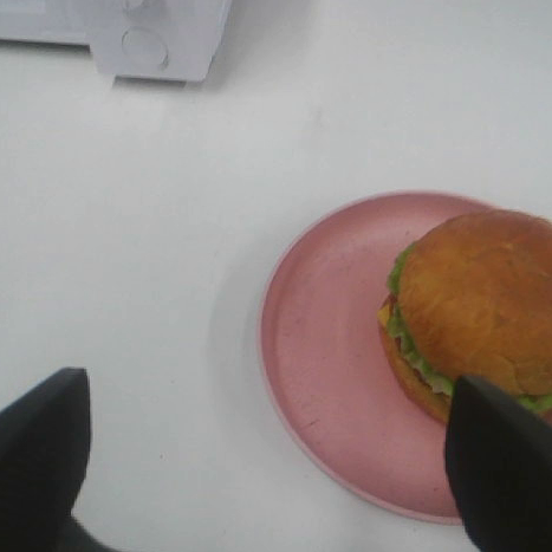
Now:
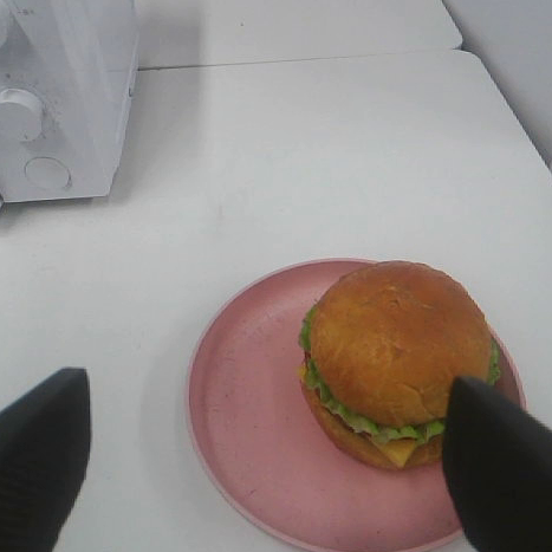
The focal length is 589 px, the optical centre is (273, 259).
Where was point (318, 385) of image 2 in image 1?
[400, 335]
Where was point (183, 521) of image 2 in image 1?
[239, 437]
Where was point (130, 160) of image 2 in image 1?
[230, 44]
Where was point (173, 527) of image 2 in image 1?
[228, 440]
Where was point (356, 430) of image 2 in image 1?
[434, 389]
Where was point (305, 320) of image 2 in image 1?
[397, 261]
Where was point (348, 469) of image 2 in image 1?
[413, 420]
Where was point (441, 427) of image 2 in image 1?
[530, 405]
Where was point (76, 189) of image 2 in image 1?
[171, 69]
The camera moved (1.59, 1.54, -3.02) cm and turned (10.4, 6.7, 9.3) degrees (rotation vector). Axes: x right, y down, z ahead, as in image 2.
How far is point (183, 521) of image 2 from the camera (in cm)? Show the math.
Match in image 1: (239, 437)
Lens distortion: small
Without the rotation = (239, 437) rotated by (-10.4, -6.7, -9.3) degrees = (205, 574)
Shift in y = 574 - 521 = 53 px
Pixels from centre = 574 - 259 = 315 px
Depth = (focal length * move down - pixels from centre * move ahead) / shift = (589 * 1.54 - 315 * (-3.02)) / 53 = (907.06 - (-951.3)) / 53 = 1858.36 / 53 = 35.1 cm
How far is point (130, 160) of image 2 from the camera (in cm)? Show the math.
Match in image 1: (230, 44)
Lens distortion: small
Without the rotation = (230, 44) rotated by (-10.4, -6.7, -9.3) degrees = (139, 171)
Shift in y = 171 - 160 = 11 px
Pixels from centre = 171 - 259 = -88 px
Depth = (focal length * move down - pixels from centre * move ahead) / shift = (589 * 1.54 - (-88) * (-3.02)) / 11 = (907.06 - 265.76) / 11 = 641.3 / 11 = 58.3 cm
